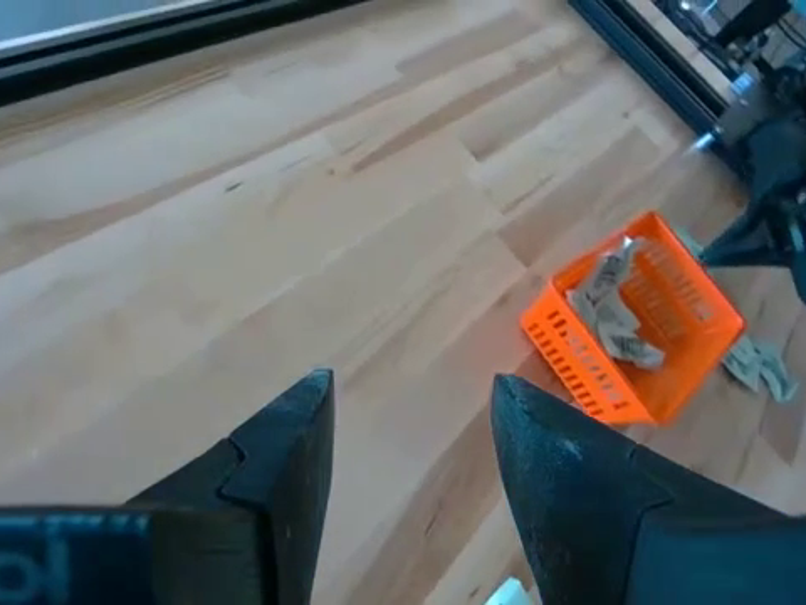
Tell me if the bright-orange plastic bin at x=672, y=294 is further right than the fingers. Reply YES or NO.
YES
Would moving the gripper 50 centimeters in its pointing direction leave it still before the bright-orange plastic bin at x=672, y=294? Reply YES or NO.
NO
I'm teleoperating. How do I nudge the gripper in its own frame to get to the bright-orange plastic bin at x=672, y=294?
22.8 centimeters to the right / 8.1 centimeters down / 31.3 centimeters forward
